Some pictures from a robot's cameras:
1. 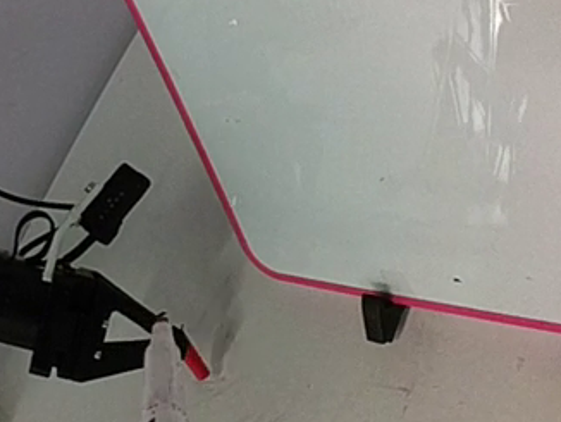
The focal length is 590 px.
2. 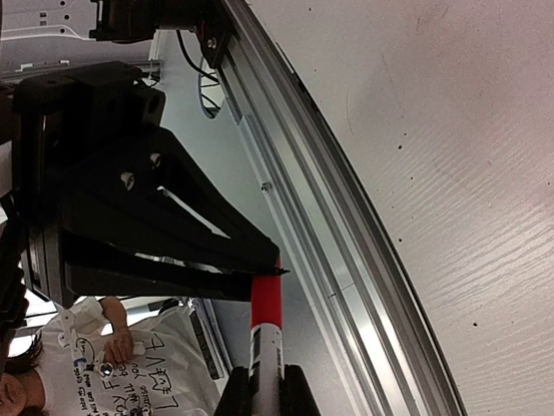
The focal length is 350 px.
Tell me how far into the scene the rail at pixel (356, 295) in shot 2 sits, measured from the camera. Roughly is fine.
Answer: Approx. 255mm.
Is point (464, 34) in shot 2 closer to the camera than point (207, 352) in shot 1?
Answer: Yes.
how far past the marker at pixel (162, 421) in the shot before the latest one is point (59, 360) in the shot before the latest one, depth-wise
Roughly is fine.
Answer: Approx. 243mm.
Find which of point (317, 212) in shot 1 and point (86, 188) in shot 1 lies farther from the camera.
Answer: Point (86, 188) in shot 1.
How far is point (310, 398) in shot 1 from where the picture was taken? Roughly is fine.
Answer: Approx. 380mm.
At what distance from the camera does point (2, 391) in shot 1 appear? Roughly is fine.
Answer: Approx. 590mm.
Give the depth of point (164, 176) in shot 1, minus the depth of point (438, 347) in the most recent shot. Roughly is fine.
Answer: 378mm.
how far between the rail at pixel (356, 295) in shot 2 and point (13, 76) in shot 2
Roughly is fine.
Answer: Approx. 730mm.
